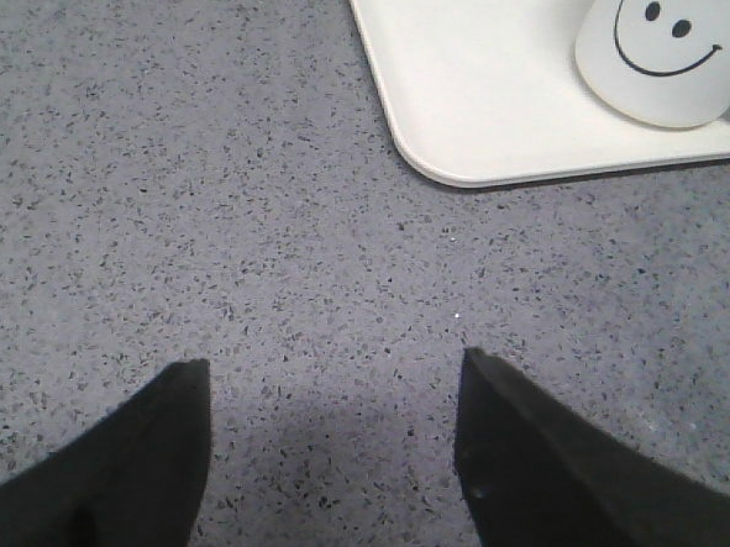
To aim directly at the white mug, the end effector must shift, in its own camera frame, up.
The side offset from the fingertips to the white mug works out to 0.147 meters right.
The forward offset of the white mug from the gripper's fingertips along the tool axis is 0.199 meters.
